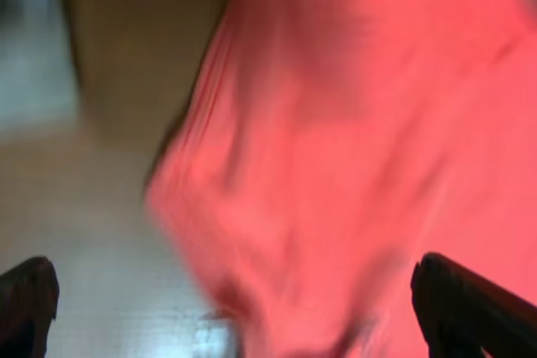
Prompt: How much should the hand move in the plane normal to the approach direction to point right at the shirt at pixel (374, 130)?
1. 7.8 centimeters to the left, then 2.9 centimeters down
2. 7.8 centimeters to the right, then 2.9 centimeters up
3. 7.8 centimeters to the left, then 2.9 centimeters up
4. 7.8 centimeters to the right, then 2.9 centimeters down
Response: 4

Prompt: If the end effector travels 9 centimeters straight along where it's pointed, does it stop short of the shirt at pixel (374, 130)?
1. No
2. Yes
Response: 2

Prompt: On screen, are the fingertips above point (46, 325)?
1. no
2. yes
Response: 2

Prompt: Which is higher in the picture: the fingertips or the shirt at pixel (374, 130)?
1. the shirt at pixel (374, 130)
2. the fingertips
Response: 1

